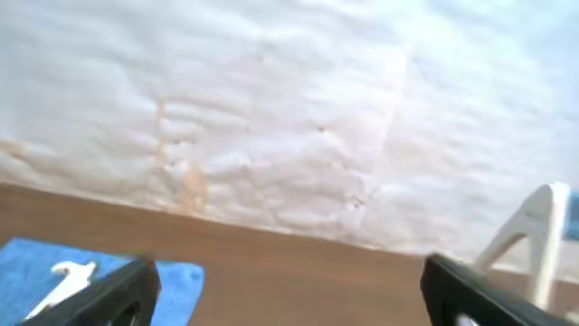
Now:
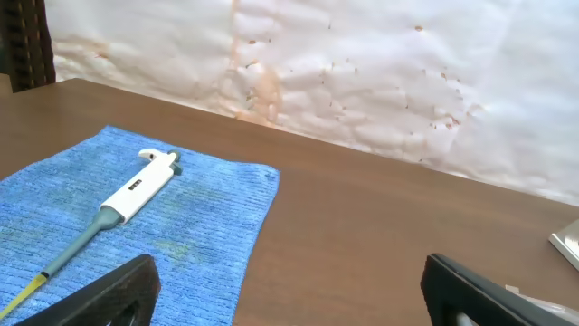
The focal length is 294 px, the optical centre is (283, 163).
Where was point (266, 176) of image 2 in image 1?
[191, 275]
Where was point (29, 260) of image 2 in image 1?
out of view
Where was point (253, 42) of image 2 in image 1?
[178, 142]
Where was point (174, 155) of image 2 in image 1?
[92, 265]
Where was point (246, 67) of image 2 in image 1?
[172, 165]
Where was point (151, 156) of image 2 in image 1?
[66, 270]
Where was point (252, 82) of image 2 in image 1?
[178, 178]
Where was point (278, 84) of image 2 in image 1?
[203, 179]
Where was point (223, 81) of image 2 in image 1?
[150, 177]
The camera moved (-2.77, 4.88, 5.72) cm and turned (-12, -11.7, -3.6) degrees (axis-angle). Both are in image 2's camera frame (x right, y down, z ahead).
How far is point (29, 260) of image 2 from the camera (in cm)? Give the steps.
In image 1: out of view, so can't triangulate
Depth by eye ≈ 26.0 cm
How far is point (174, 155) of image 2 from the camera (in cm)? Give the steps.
In image 1: (92, 265)
Lens distortion: small
With the camera's turn undone = (92, 265) rotated by (12, 11.7, 3.6) degrees = (171, 185)
Parallax in y = 185 − 155 = 30 px
Pixels from centre = 185 − 163 = 22 px
Depth = (focal length × move down − pixels from centre × move ahead) ÷ parallax = (294 × 4.88 − 22 × 5.72) ÷ 30 = (1434.72 − 125.84) ÷ 30 = 1308.88 ÷ 30 = 43.6 cm
